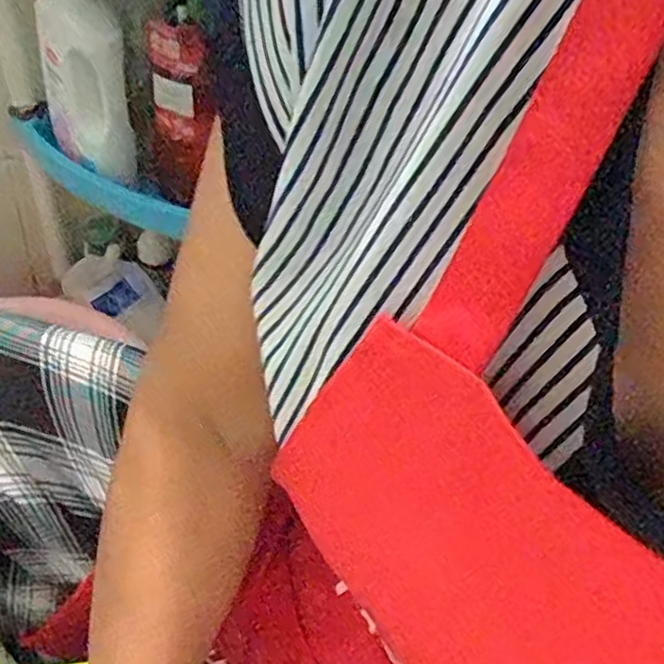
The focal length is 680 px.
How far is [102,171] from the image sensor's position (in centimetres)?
78.0

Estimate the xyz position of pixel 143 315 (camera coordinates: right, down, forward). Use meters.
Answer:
(-0.278, -0.024, 0.986)

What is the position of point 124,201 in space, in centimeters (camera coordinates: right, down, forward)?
(-25.8, -16.1, 83.6)

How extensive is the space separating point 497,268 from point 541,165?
27 millimetres

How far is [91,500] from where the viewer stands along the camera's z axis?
401 millimetres

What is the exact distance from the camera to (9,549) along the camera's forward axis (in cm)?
42.0

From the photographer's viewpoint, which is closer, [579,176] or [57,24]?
[579,176]

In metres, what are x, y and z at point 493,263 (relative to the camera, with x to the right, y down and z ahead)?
(0.042, -0.017, 0.184)

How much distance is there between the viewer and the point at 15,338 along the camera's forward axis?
412mm

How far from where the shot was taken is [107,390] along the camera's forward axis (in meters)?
0.415

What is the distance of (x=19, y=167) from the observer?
36.52 inches

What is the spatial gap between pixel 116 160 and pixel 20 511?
0.499 metres

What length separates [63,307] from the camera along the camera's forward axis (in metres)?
0.875

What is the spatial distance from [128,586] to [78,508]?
10.2 centimetres

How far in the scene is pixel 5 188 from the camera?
0.942 meters

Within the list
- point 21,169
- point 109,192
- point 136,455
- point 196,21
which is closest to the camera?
point 136,455

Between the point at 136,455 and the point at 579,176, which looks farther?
the point at 136,455

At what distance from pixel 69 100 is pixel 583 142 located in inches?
26.60

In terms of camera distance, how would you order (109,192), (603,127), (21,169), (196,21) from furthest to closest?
(21,169) → (109,192) → (196,21) → (603,127)

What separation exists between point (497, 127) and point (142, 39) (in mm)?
608

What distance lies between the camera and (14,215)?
100.5cm

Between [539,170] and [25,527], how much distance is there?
37.5 cm

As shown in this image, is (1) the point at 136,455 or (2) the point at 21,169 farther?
(2) the point at 21,169
